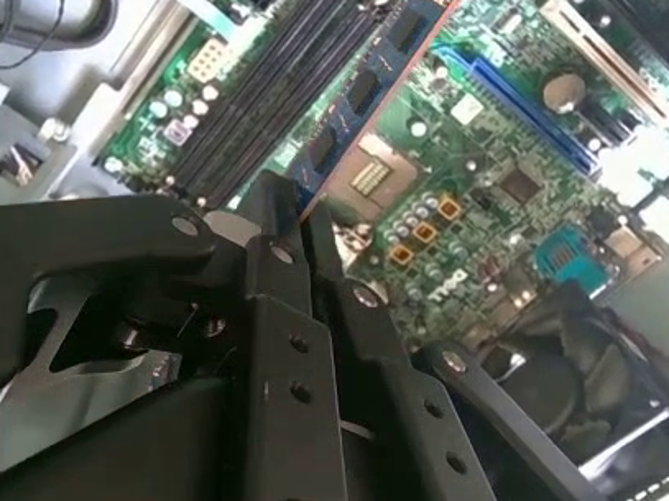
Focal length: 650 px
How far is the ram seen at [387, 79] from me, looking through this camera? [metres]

0.141 m

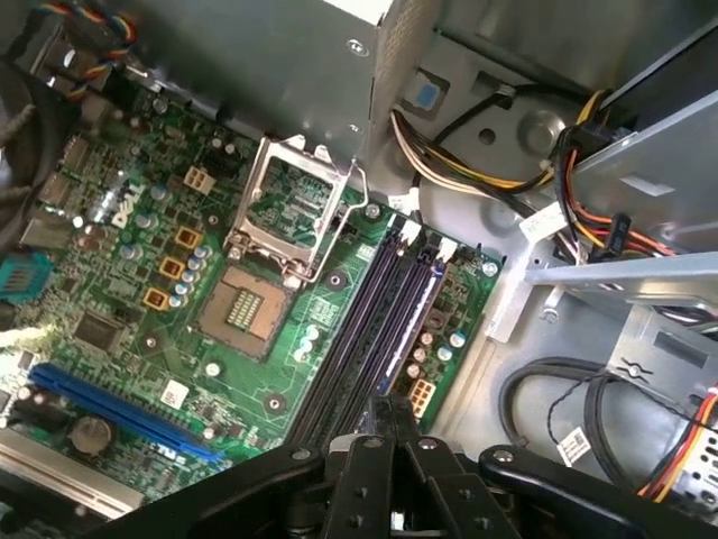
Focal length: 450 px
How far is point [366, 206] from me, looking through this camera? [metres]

0.246 m

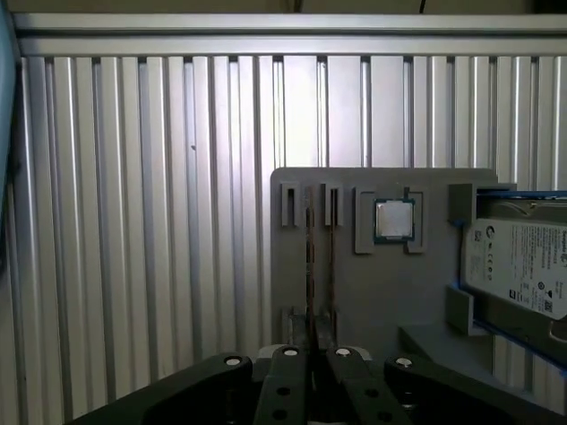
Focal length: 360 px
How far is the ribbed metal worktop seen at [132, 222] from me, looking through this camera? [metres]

0.315 m

